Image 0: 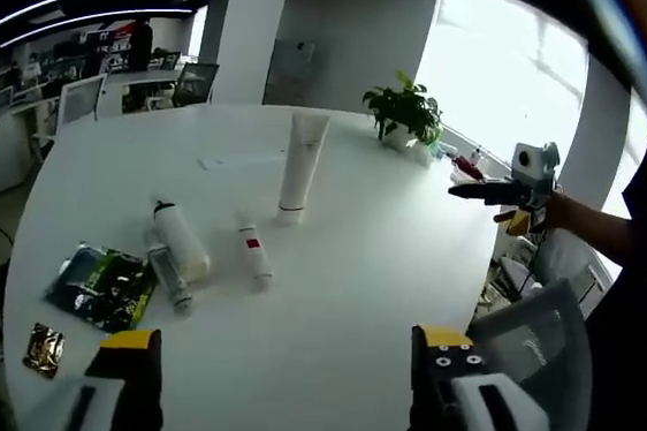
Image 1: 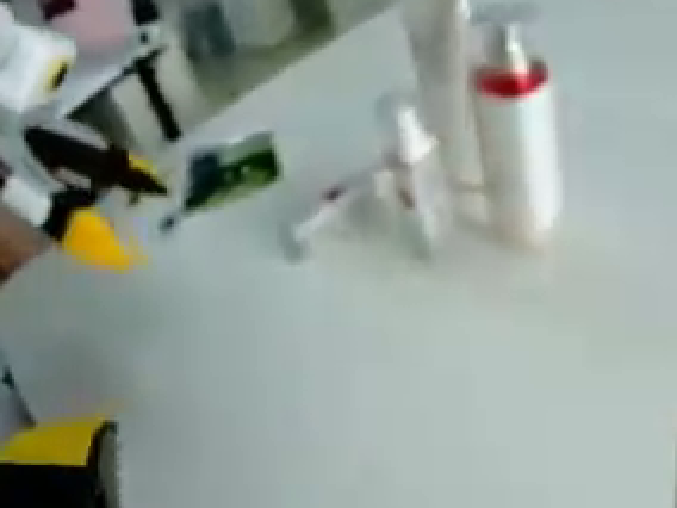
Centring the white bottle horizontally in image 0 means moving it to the right.
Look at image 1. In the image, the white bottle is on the right.
